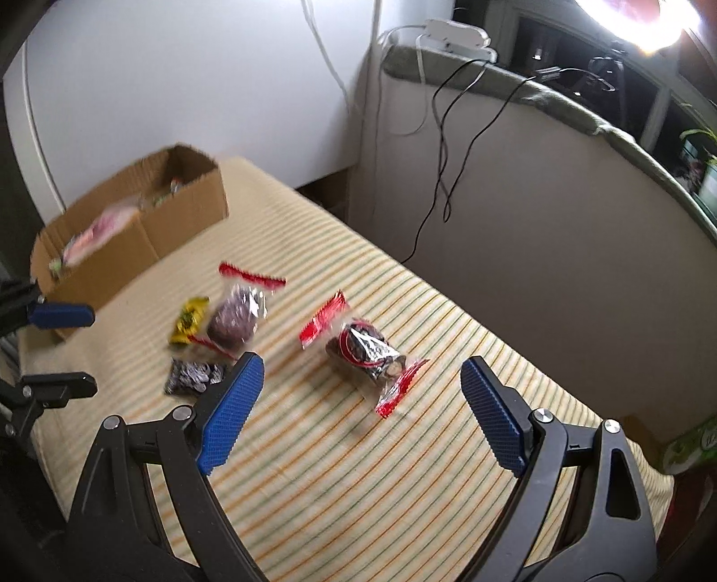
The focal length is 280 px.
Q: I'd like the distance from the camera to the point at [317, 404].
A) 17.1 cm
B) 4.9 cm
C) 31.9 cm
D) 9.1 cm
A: A)
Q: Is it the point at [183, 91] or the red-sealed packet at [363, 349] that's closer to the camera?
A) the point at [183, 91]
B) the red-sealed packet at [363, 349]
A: B)
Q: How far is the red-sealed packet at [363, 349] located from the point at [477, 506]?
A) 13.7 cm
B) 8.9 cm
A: A)
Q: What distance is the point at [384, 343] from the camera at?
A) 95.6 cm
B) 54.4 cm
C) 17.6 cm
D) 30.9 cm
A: C)
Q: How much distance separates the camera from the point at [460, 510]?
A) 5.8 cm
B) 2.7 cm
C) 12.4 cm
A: C)
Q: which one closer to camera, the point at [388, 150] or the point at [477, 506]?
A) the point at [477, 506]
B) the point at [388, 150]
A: A)
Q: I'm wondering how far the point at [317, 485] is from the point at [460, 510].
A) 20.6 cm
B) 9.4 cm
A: B)
